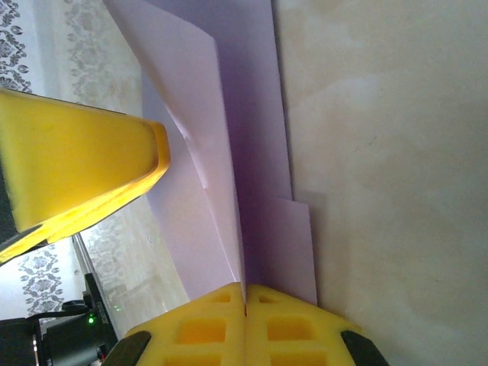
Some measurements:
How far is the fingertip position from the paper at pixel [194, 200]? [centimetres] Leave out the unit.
4.7
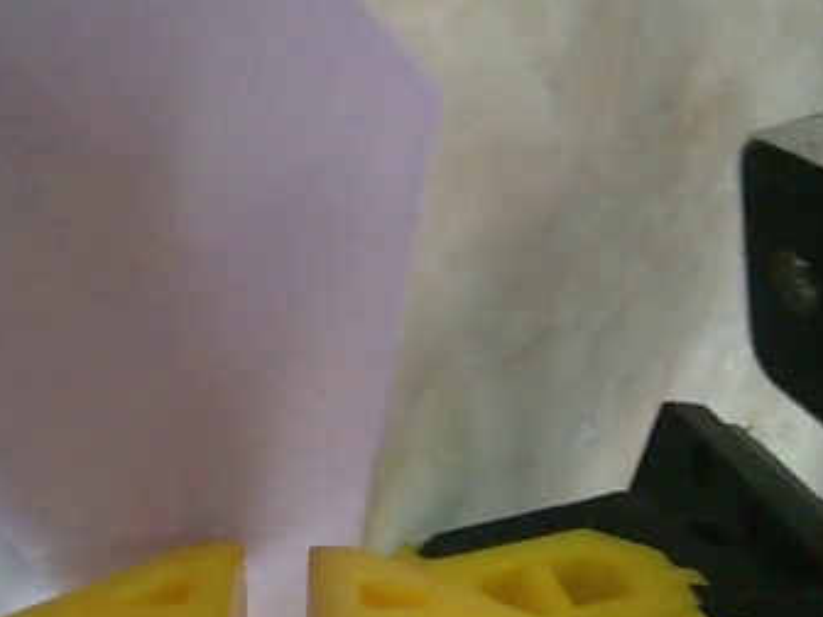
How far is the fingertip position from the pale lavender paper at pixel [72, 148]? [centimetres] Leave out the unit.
4.7
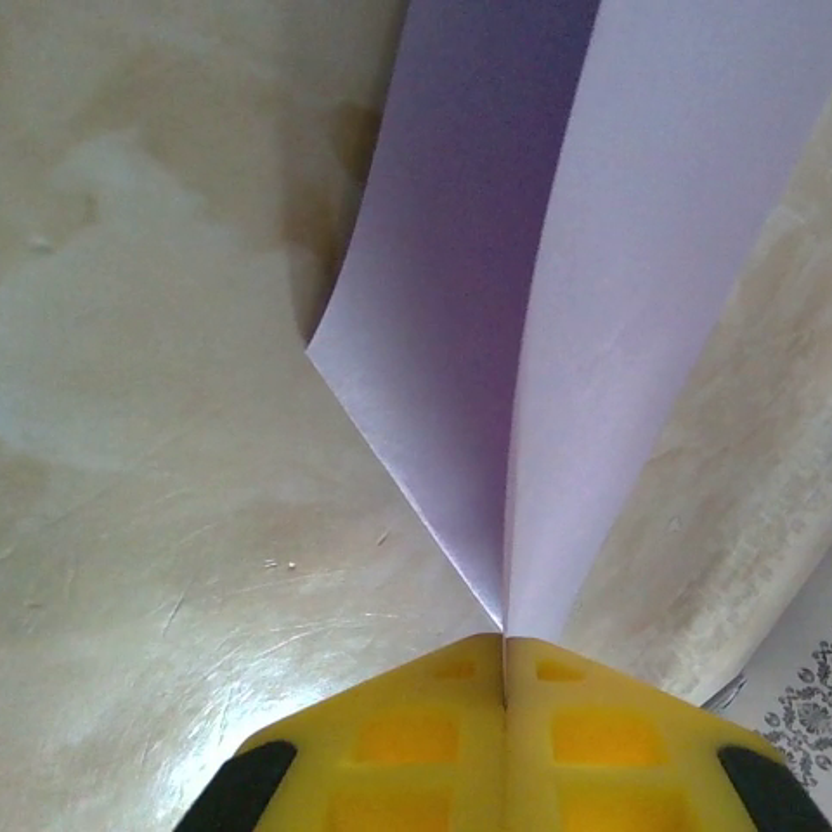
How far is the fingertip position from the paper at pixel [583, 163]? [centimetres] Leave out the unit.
6.9
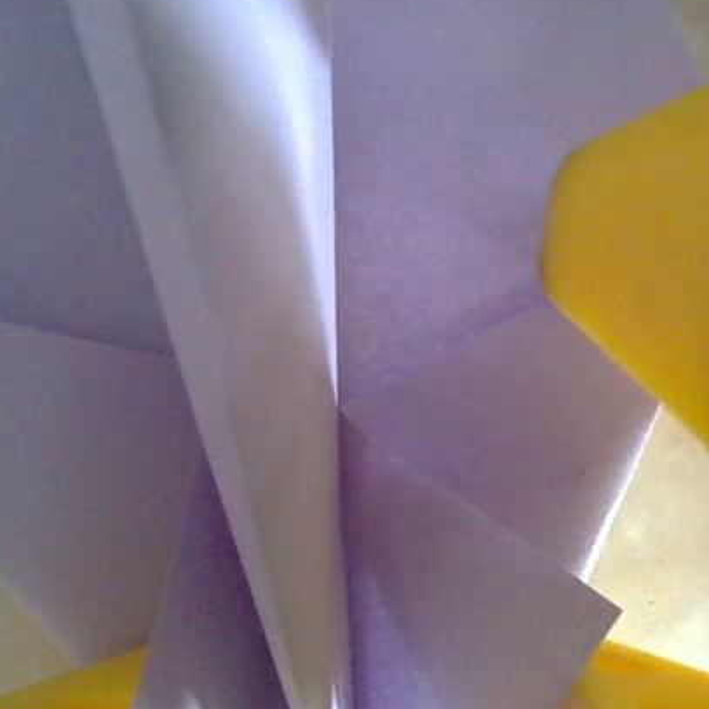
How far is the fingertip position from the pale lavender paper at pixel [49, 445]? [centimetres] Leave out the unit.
5.3
